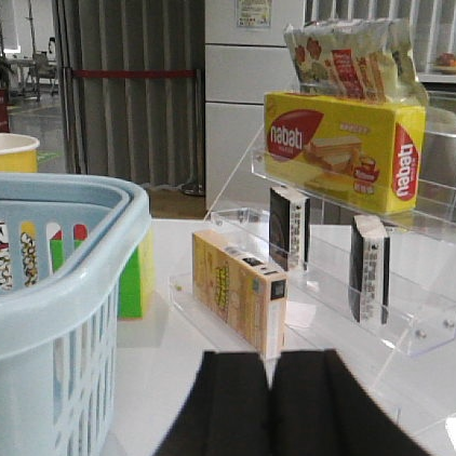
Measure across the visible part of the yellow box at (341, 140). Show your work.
True size: about 9.2 cm
Opposite edges: (336, 198), (346, 99)
Size in the image = sqrt((346 - 336)^2 + (198 - 99)^2) = 100 px
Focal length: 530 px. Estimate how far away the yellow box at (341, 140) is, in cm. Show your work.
Distance = focal length * true size / size in the image = 530 * 9.2 / 100 = 48.8 cm
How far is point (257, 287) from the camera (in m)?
0.486
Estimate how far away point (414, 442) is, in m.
0.083
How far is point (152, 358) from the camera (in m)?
0.504
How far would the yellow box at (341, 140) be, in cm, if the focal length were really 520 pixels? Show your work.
Distance = focal length * true size / size in the image = 520 * 9.2 / 100 = 47.8 cm
